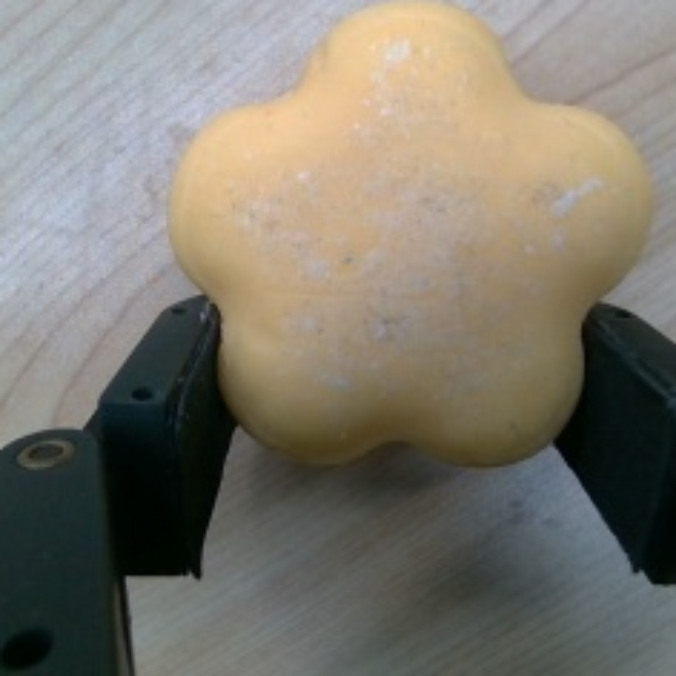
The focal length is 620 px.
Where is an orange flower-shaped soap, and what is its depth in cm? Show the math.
Position in the image: (411, 210)
Endpoints: (302, 459), (487, 31)
Apparent span = sqrt((487 - 302)**2 + (459 - 31)**2) = 466 px
Real span ~ 5.7 cm
Depth = focal length * real span / apparent span = 620 * 5.7 / 466 = 7.6 cm
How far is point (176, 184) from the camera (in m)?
0.080
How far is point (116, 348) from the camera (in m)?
0.116
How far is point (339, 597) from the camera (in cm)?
12.2
